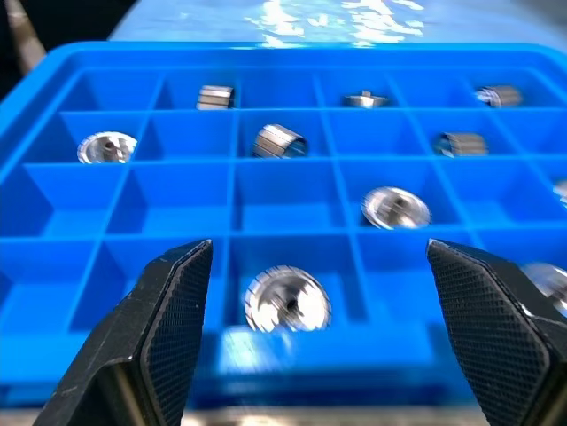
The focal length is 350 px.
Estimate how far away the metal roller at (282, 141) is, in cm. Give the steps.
Real span ≈ 2.9 cm
Opposite edges: (256, 141), (305, 141)
Apparent span = 305 - 256 = 49 px
Distance = focal length · real span / apparent span = 350 · 2.9 / 49 = 20.7 cm
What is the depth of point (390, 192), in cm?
18.5
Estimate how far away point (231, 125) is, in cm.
21.5
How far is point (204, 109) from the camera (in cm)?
22.1
